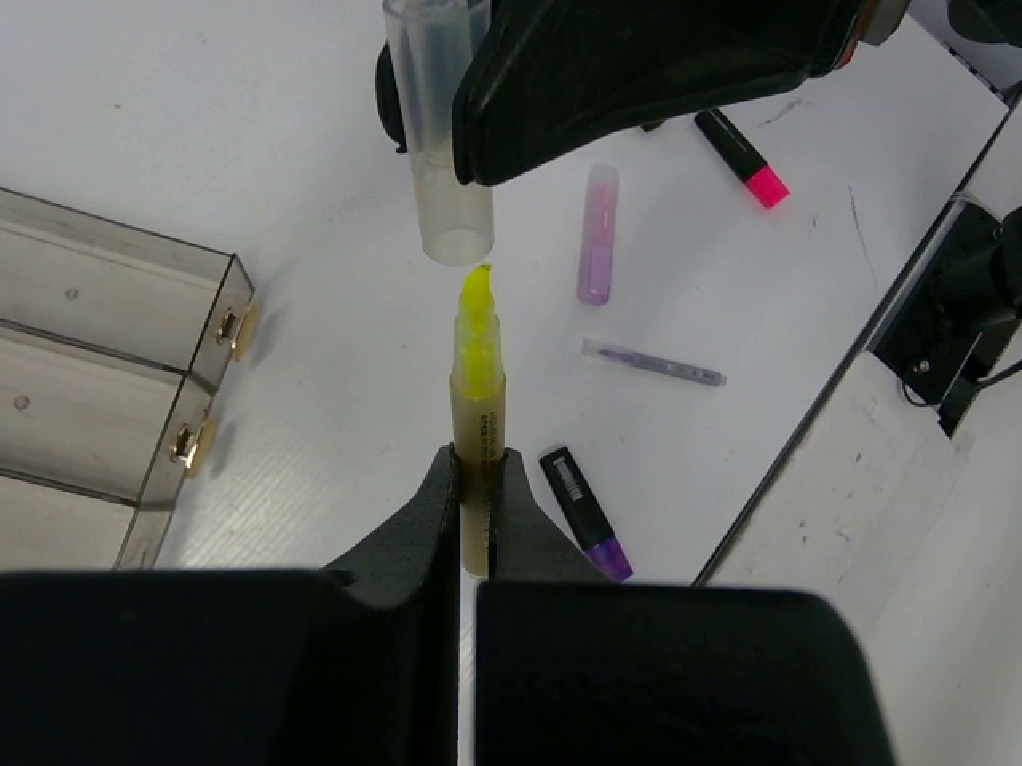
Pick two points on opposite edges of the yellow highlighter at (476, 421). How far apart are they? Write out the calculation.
Actual size ≈ 1.0 cm
Endpoints: (454, 421), (503, 421)
Apparent size = 503 - 454 = 49 px
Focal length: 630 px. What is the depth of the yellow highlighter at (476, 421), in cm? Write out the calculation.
Depth = focal length · actual size / apparent size = 630 · 1.0 / 49 = 12.9 cm
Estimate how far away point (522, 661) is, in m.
0.032
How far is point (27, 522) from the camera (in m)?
0.387
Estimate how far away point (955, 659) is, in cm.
51.7
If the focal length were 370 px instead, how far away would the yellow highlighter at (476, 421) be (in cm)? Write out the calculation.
Depth = focal length · actual size / apparent size = 370 · 1.0 / 49 = 7.6 cm
